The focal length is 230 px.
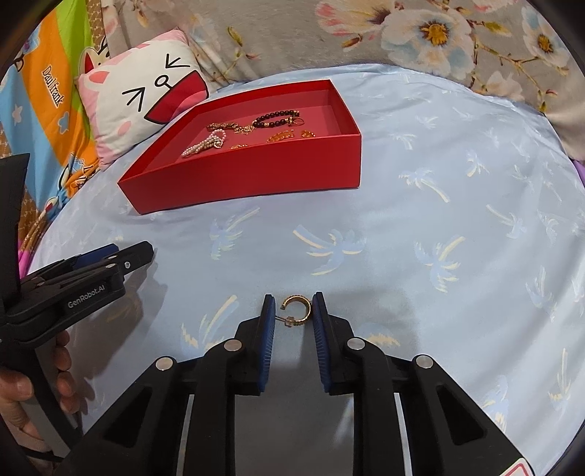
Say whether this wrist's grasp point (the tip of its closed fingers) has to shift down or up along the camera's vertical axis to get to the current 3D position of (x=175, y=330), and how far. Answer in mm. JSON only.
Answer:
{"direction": "down", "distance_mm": 20}

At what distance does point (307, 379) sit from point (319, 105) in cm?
38.1

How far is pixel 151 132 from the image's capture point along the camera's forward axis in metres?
0.426

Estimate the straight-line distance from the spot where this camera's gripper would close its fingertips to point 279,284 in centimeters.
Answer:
2.0

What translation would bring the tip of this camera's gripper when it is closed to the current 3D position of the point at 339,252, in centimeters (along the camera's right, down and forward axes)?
(2.9, -3.2, 2.0)

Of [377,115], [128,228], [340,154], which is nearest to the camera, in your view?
[340,154]

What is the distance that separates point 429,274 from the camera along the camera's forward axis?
0.127 m

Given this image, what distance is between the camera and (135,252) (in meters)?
0.146

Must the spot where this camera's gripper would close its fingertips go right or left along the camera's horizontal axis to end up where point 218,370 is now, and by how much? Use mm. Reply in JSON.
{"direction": "left", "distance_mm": 25}

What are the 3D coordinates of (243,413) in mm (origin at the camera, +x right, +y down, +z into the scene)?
(-27, 88, 94)

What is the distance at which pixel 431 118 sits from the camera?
0.261 metres

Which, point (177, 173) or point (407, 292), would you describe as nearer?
point (407, 292)

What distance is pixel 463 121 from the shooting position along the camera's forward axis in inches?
9.56

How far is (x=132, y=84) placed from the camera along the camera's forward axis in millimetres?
335

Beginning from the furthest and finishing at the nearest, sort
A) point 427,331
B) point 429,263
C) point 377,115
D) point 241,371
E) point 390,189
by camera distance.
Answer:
point 377,115 → point 390,189 → point 429,263 → point 427,331 → point 241,371

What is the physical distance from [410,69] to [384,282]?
535mm

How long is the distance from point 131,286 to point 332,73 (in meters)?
0.536

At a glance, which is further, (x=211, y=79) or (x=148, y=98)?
(x=211, y=79)

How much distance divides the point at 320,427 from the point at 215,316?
91 millimetres

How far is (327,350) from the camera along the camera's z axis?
78mm

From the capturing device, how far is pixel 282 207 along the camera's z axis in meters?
0.184

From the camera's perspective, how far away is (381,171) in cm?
19.8

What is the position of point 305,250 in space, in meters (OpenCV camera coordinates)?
(0.008, 0.003, 0.154)

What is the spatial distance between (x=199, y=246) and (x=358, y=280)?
124 millimetres

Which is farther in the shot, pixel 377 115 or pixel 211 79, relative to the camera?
pixel 211 79

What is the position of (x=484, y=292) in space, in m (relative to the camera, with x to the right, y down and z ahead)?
(0.127, 0.031, 0.109)
